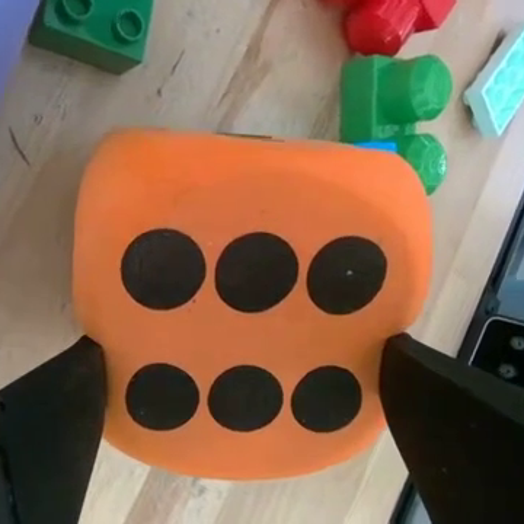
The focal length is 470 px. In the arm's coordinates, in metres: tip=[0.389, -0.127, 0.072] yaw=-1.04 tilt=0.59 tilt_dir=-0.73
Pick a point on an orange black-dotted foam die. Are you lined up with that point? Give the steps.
Orange black-dotted foam die: pixel (253, 239)
Where the gripper would land: (237, 348)
Gap right in the image ≈ -0.005 m, ignoring height (the point only appears right of the landing spot because of the viewpoint)
Gap up in the image ≈ 0.027 m
Image right, in the arm's axes = (cos(yaw), sin(yaw)) = (cos(-1.04), sin(-1.04)) = (0.506, -0.862)
Image up, in the arm's axes = (-sin(yaw), cos(yaw)) = (0.862, 0.506)
Move = gap right · image right + gap up · image up = -0.005 · (0.506, -0.862) + 0.027 · (0.862, 0.506) = (0.021, 0.018) m
Goal = tip + move = (0.389, -0.127) + (0.021, 0.018) = (0.410, -0.109) m
Distance to move = √(0.021² + 0.018²) = 0.028 m
Lined up (within 0.02 m)? 0.028 ≥ 0.02, so no
